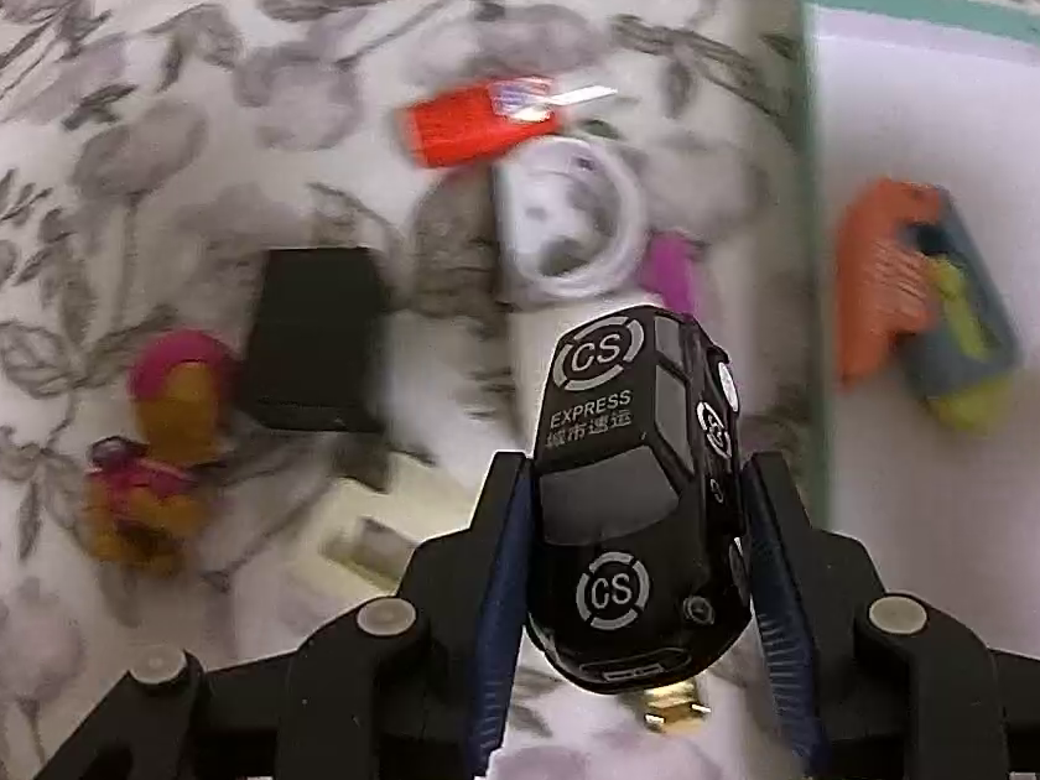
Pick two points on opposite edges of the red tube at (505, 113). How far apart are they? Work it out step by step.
Real span ≈ 6.8 cm
Opposite edges: (408, 145), (596, 85)
Apparent span = √((596 - 408)² + (145 - 85)²) = 197 px
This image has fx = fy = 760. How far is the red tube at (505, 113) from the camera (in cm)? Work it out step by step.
Depth = focal length · real span / apparent span = 760 · 6.8 / 197 = 26.2 cm
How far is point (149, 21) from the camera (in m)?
0.285
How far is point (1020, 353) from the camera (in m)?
0.217
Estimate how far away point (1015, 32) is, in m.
0.275
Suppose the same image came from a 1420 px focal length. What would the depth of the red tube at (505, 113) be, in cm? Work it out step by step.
Depth = focal length · real span / apparent span = 1420 · 6.8 / 197 = 49.0 cm
